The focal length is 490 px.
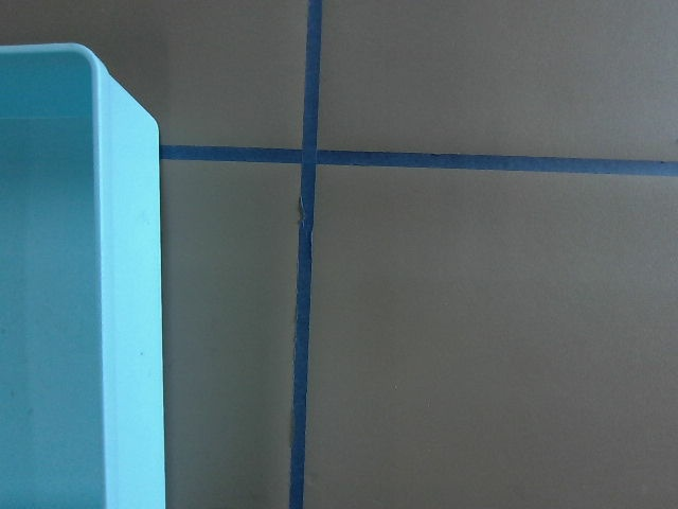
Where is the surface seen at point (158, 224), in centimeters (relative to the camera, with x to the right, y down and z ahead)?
(-12.6, -2.0, 33.8)

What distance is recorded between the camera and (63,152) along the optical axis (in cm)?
34.4

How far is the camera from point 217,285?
0.349 metres

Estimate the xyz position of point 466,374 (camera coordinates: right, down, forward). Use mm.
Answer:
(90, 87, 348)

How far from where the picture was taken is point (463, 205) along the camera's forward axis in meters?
0.346

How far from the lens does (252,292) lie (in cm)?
34.9

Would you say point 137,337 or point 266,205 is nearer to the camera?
point 137,337

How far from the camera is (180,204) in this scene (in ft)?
1.140

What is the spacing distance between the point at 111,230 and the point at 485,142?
9.74 inches

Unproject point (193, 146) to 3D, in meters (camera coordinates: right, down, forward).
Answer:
(-0.104, -0.075, 0.347)

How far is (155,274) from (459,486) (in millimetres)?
260

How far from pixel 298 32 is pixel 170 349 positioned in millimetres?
242

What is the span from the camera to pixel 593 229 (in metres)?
0.345

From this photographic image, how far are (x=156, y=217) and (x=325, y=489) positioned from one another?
22.6cm

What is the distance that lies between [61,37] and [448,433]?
1.289 ft

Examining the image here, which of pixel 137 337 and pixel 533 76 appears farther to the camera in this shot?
pixel 533 76

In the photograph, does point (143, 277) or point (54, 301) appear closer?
point (143, 277)

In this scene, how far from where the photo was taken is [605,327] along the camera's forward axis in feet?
1.137

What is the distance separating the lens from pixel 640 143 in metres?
0.343

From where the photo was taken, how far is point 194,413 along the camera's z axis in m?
0.351

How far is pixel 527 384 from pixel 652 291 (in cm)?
11.0
